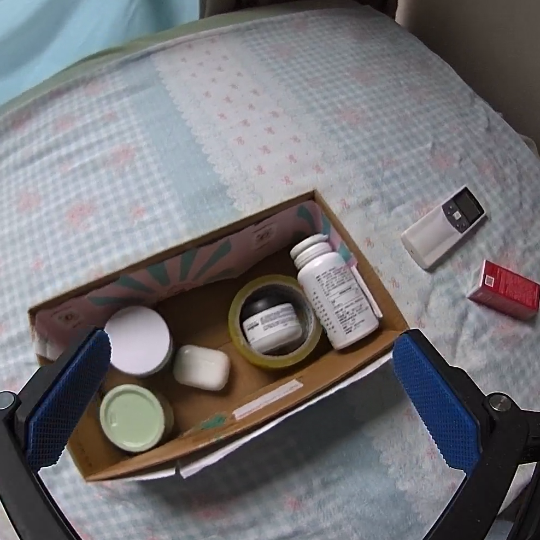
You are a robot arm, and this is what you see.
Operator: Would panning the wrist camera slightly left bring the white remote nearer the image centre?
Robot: no
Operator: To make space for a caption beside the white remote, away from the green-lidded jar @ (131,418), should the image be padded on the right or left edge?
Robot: right
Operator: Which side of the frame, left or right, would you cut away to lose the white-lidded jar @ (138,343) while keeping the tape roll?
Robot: left
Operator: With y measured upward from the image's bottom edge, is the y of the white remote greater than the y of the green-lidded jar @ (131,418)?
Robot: yes
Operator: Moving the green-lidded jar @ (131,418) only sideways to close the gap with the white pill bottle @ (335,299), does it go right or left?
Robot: right
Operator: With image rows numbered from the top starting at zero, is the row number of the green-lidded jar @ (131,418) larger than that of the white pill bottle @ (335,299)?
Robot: yes
